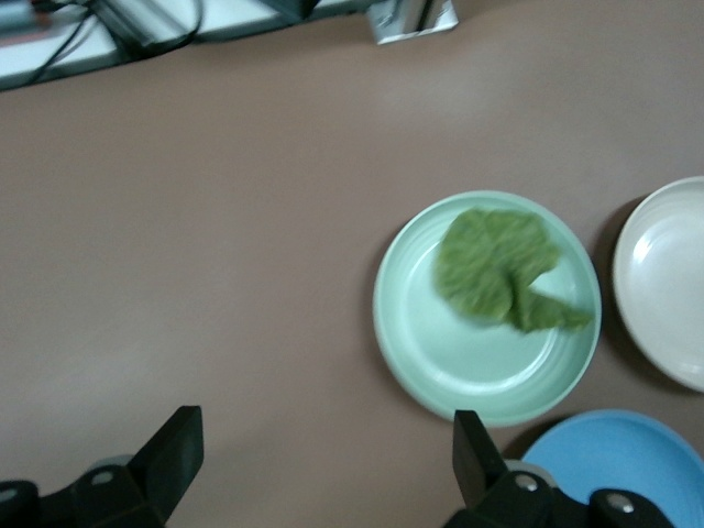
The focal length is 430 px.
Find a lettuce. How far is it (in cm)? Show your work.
Pixel: (492, 267)
Endpoints: (512, 209), (512, 323)
Size in the image = 323 - 209 = 114 px
Actual size: about 10.5 cm
Depth = focal length * actual size / size in the image = 430 * 10.5 / 114 = 39.6 cm
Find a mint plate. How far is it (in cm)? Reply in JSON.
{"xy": [398, 331], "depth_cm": 36.5}
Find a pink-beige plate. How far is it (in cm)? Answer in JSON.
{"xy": [666, 281], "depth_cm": 40.5}
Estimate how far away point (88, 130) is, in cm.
38.0
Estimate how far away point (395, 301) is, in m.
0.368
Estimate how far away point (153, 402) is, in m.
0.347
